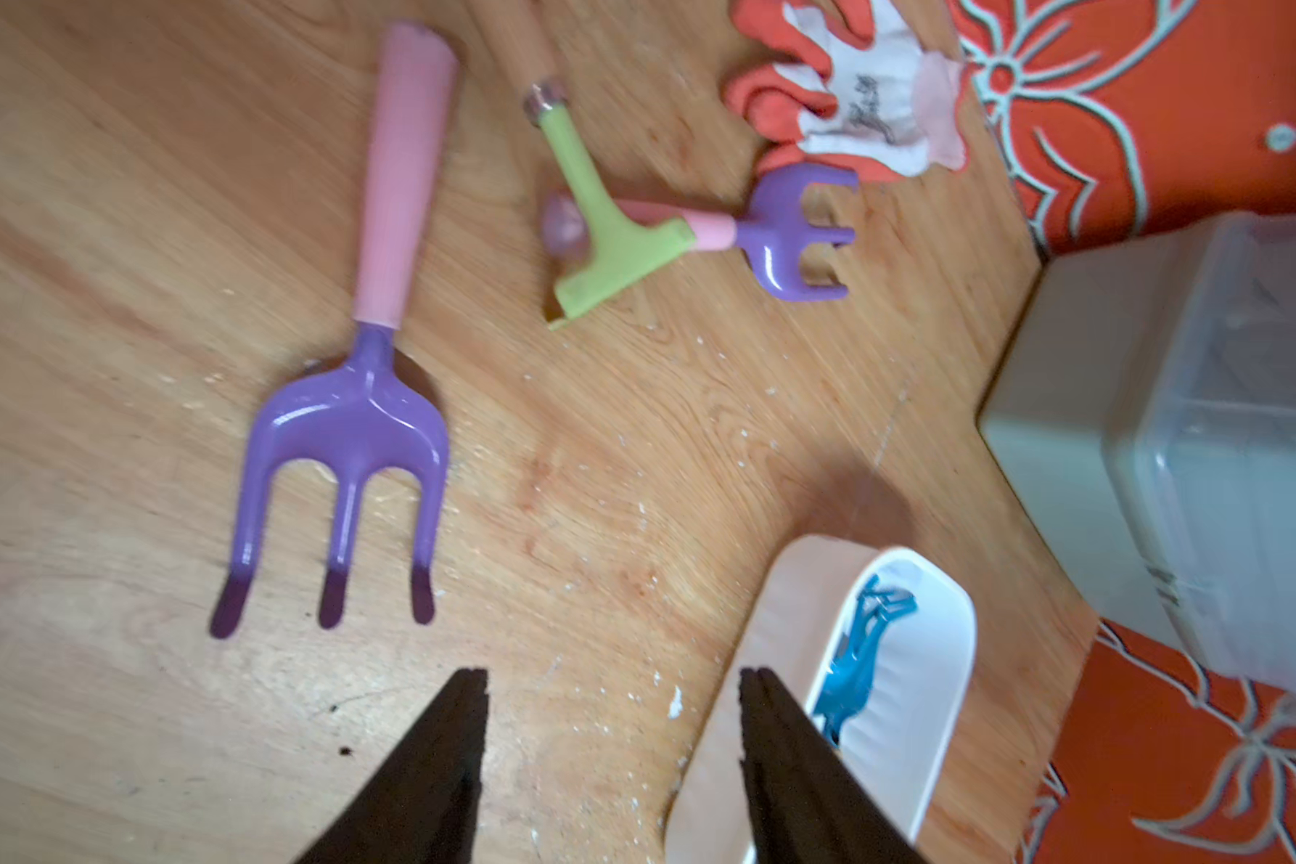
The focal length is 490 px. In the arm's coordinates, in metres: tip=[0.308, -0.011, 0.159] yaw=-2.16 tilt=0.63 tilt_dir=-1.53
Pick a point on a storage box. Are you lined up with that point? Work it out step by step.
Storage box: at (761, 619)
Spot straight below the gripper: (445, 501)
Offset right in the picture ≈ 0.184 m
Offset up in the picture ≈ -0.095 m
Picture right, in the arm's axes = (cos(yaw), sin(yaw)) = (cos(-2.16), sin(-2.16)) = (-0.556, -0.831)
Picture up, in the arm's axes = (-sin(yaw), cos(yaw)) = (0.831, -0.556)
Move = offset right × picture right + offset up × picture up = 0.184 × (-0.556, -0.831) + (-0.095) × (0.831, -0.556) = (-0.181, -0.100) m
Target = tip + move = (0.308, -0.011) + (-0.181, -0.100) = (0.127, -0.111) m
Length of the move = √((-0.181)² + (-0.100)²) = 0.207 m
Lined up (within 0.02 m)? 0.207 ≥ 0.02, so no
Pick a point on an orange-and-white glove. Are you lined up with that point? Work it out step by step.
Orange-and-white glove: at (852, 106)
Spot straight below the gripper: (445, 501)
Offset right in the picture ≈ 0.249 m
Offset up in the picture ≈ 0.202 m
Picture right, in the arm's axes = (cos(yaw), sin(yaw)) = (cos(-2.16), sin(-2.16)) = (-0.556, -0.831)
Picture up, in the arm's axes = (-sin(yaw), cos(yaw)) = (0.831, -0.556)
Move = offset right × picture right + offset up × picture up = 0.249 × (-0.556, -0.831) + 0.202 × (0.831, -0.556) = (0.029, -0.319) m
Target = tip + move = (0.308, -0.011) + (0.029, -0.319) = (0.337, -0.330) m
Length of the move = √(0.029² + (-0.319)²) = 0.320 m
Lined up (within 0.02 m)? 0.320 ≥ 0.02, so no
